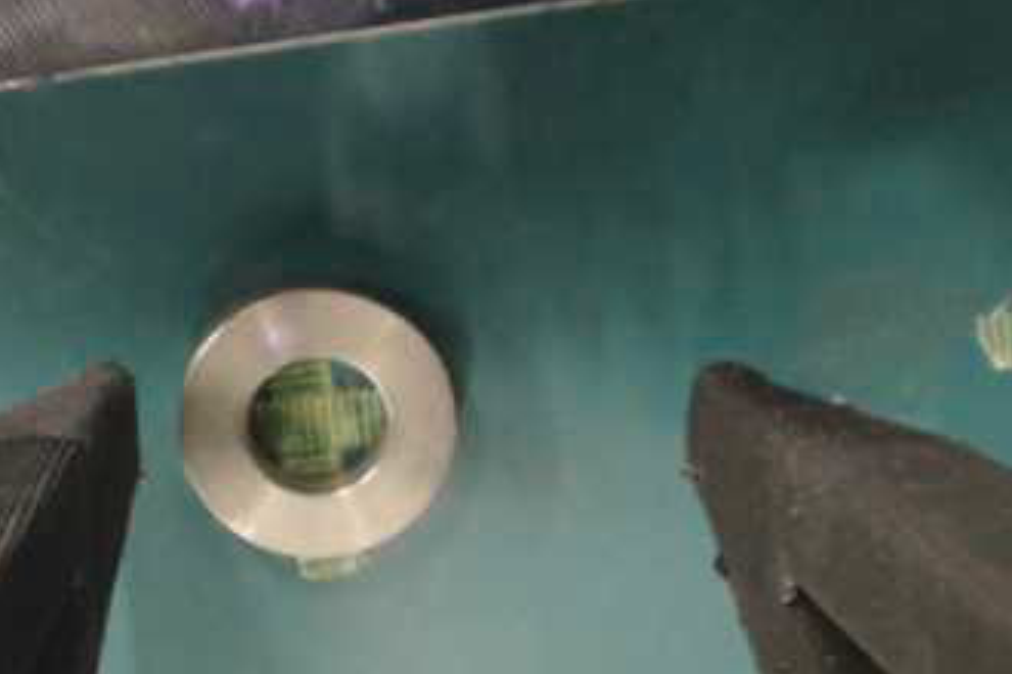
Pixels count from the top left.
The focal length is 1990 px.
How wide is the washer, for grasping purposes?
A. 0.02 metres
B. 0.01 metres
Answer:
A. 0.02 metres
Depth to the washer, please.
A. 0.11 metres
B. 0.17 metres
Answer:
B. 0.17 metres
